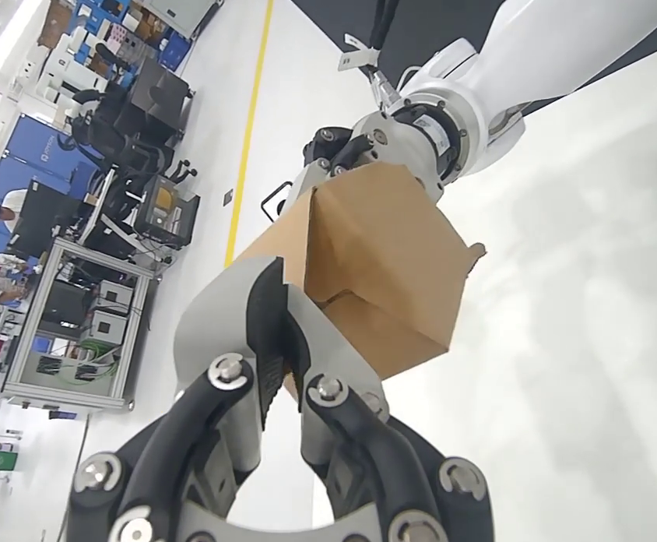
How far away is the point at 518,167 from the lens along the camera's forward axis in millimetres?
557

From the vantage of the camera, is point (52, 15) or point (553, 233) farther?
point (52, 15)

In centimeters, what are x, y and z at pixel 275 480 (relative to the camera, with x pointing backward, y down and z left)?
(-154.9, 91.0, 22.7)

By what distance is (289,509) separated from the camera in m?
1.447

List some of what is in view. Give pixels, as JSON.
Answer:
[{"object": "carton", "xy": [384, 251]}]

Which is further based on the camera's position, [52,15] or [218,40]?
[52,15]

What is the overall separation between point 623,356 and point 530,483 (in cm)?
16.7

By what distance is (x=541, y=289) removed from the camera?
1.580 ft

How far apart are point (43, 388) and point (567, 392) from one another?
3058 mm

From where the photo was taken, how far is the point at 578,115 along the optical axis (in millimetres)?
522

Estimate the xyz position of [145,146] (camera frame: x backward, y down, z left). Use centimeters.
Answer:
(-342.1, -120.4, 174.7)

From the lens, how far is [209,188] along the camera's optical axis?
3073mm

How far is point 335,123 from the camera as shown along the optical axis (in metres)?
2.147

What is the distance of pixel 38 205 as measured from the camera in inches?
101.32

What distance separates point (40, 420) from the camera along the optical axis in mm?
4572

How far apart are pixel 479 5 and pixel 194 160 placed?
10.457 ft

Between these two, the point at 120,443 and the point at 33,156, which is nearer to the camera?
the point at 120,443

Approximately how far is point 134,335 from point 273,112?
2071 mm
